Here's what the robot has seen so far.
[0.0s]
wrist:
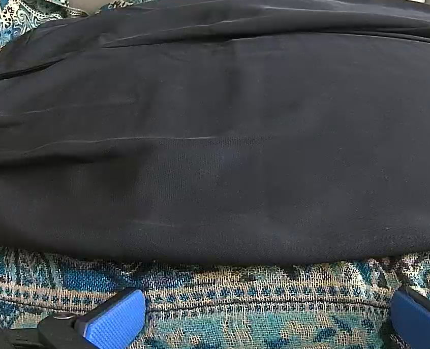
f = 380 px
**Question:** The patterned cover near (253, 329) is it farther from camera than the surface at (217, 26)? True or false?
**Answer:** False

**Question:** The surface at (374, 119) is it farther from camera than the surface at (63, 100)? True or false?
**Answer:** False

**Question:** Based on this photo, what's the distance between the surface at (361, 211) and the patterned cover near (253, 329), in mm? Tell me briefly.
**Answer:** Straight line: 73mm.

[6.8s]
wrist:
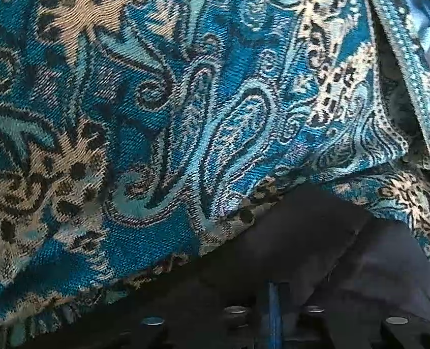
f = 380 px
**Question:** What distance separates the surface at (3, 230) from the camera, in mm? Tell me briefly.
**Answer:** Close to 119mm.

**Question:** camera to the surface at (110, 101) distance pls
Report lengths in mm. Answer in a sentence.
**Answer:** The surface at (110, 101) sits about 134mm away.

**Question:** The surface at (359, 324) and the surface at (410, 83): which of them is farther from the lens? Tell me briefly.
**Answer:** the surface at (410, 83)

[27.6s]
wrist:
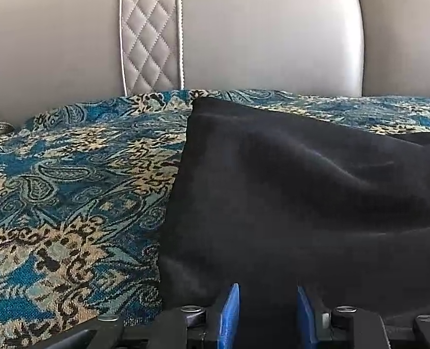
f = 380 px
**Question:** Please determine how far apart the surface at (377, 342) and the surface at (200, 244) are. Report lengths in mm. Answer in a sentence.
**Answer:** The distance is about 121mm.

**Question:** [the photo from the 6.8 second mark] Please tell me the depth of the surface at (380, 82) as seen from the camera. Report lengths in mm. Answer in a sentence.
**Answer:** The surface at (380, 82) sits about 254mm away.

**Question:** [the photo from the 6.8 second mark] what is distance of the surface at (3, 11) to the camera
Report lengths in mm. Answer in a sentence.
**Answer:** Its depth is about 105mm.

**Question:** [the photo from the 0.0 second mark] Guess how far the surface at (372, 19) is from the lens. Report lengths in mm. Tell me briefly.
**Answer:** Approximately 266mm.

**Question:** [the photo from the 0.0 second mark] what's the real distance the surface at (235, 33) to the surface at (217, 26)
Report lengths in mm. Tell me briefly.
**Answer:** approx 16mm

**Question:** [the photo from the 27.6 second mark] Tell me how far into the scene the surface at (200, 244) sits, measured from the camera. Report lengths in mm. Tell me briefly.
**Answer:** About 186mm.

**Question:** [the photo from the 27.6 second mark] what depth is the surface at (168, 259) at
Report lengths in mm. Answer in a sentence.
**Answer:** That's 183mm.

